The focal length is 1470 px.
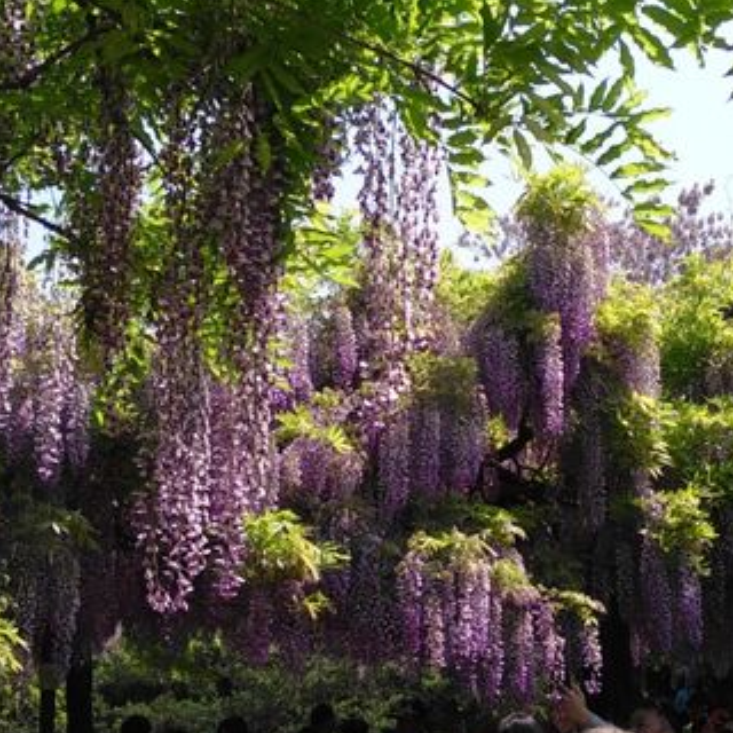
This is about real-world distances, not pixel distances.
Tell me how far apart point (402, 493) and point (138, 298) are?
4.13m

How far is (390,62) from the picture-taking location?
527 cm

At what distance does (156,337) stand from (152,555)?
6.08 ft

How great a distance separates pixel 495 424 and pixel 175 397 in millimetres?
5515

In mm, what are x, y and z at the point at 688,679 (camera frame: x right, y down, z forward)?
(4805, 4668, 21704)

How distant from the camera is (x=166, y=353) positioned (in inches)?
232

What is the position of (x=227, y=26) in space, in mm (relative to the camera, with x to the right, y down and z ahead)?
(-474, -1169, 5062)

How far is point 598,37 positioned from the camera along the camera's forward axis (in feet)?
18.0

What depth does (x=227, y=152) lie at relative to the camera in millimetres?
5176

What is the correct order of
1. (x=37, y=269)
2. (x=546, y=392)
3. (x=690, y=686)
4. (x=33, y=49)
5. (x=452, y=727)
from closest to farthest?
1. (x=33, y=49)
2. (x=37, y=269)
3. (x=546, y=392)
4. (x=452, y=727)
5. (x=690, y=686)

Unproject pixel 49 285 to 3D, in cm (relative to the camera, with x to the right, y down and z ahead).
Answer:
(-212, -54, 993)

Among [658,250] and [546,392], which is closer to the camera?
[546,392]

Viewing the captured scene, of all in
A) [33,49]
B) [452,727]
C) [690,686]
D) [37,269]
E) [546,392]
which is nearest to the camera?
[33,49]

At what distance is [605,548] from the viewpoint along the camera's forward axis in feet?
36.6

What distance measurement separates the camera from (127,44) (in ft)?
15.8

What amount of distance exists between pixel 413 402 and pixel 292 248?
405cm

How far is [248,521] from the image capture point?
9.10 meters

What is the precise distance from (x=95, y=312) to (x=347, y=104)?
1.36 m

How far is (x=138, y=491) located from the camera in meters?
9.52

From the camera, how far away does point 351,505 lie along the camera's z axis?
10187 mm

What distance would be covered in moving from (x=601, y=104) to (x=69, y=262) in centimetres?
294

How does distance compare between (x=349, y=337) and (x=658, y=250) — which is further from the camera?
(x=658, y=250)

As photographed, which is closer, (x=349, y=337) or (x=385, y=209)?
(x=385, y=209)
